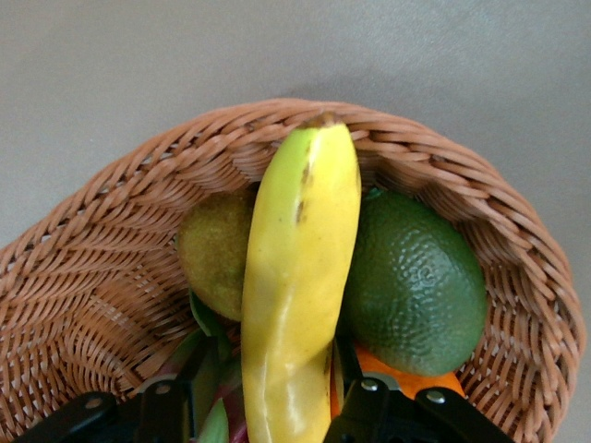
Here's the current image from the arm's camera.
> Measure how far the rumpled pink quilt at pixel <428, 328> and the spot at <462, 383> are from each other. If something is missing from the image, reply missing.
missing
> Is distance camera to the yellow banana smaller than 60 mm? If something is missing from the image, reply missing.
No
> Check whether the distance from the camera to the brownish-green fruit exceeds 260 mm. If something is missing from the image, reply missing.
No
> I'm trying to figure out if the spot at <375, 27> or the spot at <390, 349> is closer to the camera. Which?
The spot at <390, 349>
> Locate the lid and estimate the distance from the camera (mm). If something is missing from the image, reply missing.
missing
